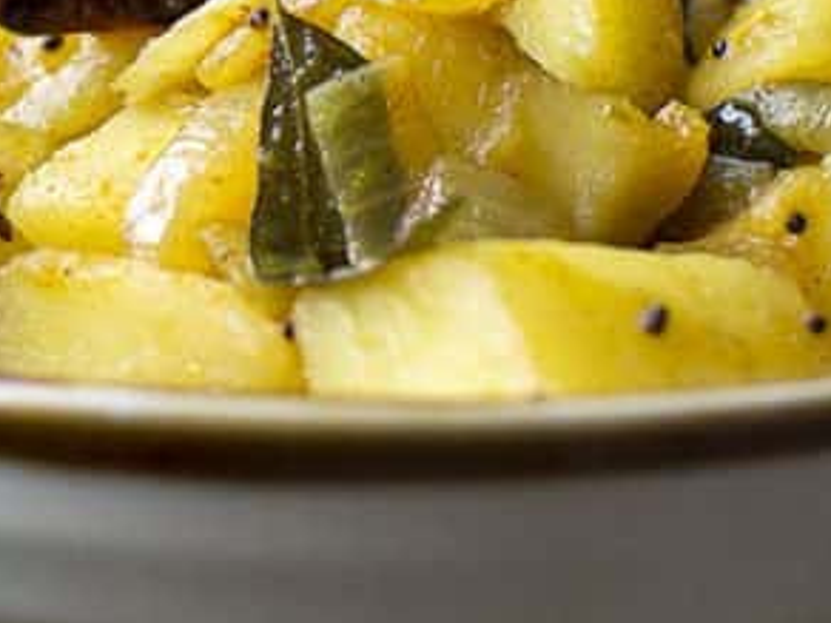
Operator: Guess the length of the yellow potato chunk at (550, 328).
Robot: 45 mm.
Operator: What's the range from the camera to the yellow potato chunk at (550, 328)?
Robot: 469 mm.
